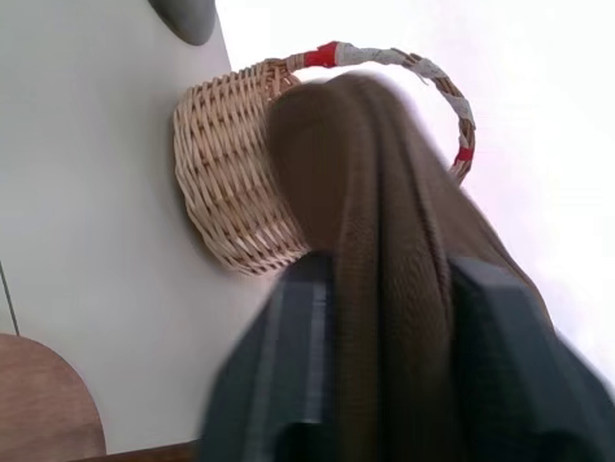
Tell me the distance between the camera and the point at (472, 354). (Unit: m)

approx. 0.067 m

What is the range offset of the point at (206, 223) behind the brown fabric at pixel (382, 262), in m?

approx. 0.349 m

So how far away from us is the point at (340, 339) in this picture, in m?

approx. 0.070 m

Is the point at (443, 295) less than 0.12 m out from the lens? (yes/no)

yes

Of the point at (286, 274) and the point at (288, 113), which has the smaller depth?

the point at (286, 274)

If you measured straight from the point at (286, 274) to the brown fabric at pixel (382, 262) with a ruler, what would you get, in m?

approx. 0.015 m

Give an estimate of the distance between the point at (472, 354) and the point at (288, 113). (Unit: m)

approx. 0.074 m

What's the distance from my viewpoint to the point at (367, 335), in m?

approx. 0.071 m

